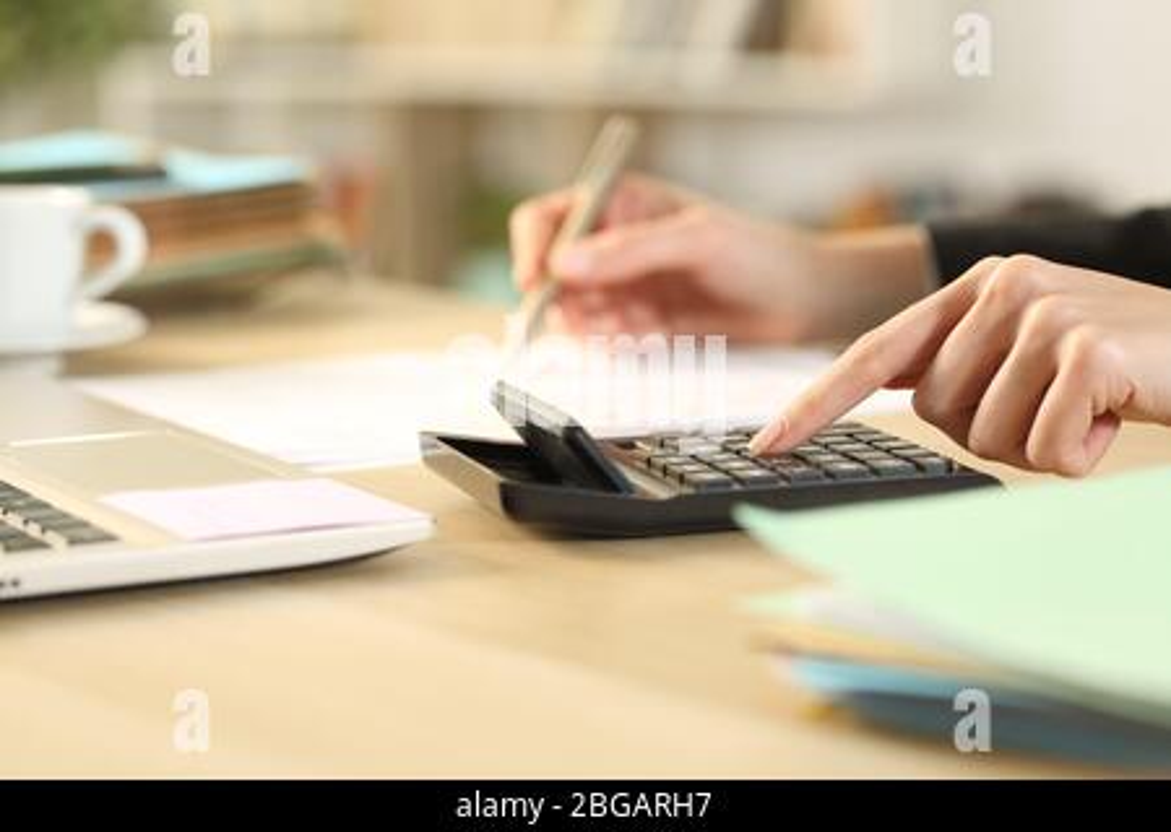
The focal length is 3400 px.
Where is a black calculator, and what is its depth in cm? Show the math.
Location: (672, 471)
Endpoints: (428, 466), (995, 482)
Apparent span = √((995 − 428)² + (482 − 466)²) = 567 px
True span ≈ 17.4 cm
Depth = focal length × true span / apparent span = 3400 × 17.4 / 567 = 104.3 cm
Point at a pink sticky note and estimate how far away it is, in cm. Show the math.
Location: (258, 508)
Endpoints: (105, 503), (420, 513)
Apparent span = √((420 − 105)² + (513 − 503)²) = 315 px
True span ≈ 9.3 cm
Depth = focal length × true span / apparent span = 3400 × 9.3 / 315 = 100.4 cm
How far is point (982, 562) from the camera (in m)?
0.84
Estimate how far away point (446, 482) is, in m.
1.11
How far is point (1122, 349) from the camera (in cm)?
104.3
